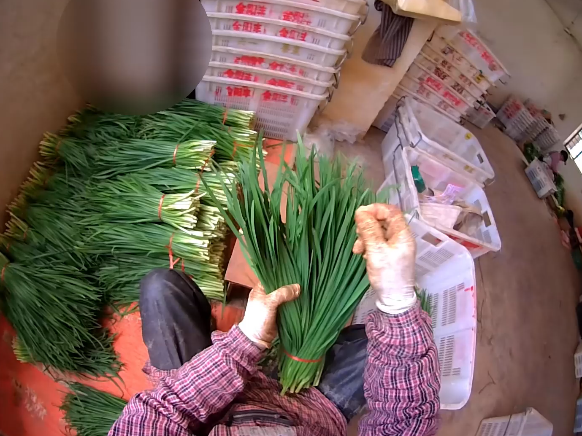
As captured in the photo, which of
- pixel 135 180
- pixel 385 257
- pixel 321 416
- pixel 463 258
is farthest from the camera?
pixel 463 258

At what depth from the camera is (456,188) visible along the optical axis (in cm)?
118.0

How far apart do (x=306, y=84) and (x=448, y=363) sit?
1.356m

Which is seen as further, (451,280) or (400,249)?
(451,280)

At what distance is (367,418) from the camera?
300 mm

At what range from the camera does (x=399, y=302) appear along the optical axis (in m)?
0.280

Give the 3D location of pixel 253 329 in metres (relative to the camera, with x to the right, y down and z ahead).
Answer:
(-0.059, 0.172, 0.373)

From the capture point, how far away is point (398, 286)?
27.9 cm

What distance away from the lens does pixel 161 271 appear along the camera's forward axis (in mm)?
480

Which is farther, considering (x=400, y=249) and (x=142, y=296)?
(x=142, y=296)

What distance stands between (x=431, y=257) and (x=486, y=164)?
2.980 feet

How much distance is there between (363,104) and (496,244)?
43.71 inches

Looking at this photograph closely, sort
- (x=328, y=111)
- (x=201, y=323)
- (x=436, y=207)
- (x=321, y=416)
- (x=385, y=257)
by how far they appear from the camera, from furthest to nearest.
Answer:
1. (x=328, y=111)
2. (x=436, y=207)
3. (x=201, y=323)
4. (x=321, y=416)
5. (x=385, y=257)

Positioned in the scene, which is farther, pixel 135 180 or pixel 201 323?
pixel 135 180

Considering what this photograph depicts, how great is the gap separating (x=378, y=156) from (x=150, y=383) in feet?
5.741

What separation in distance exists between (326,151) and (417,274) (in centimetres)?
86.0

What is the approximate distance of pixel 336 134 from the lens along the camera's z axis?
152.1cm

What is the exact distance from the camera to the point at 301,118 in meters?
1.251

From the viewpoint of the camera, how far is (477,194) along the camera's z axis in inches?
51.01

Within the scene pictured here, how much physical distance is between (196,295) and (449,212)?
3.651 feet

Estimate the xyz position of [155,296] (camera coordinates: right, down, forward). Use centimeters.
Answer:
(-27.1, 15.4, 44.7)

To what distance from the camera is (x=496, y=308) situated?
1.448 meters

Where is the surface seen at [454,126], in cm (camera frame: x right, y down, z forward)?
(117.9, -67.3, 151.5)
